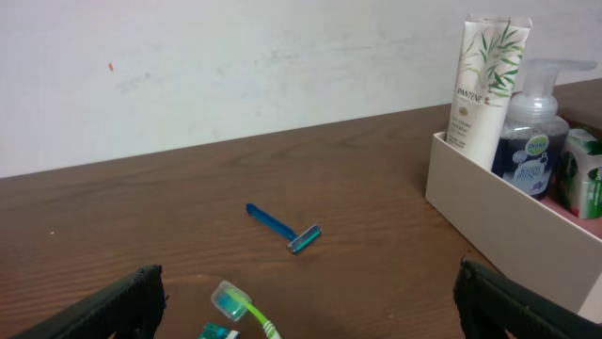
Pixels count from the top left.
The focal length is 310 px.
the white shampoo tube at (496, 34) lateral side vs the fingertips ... right
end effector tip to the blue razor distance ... 24.6 cm
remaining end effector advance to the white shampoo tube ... 21.5 cm
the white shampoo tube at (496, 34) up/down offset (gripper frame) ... 6.2 cm up
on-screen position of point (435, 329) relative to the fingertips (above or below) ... below
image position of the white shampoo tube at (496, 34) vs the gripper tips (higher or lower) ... higher
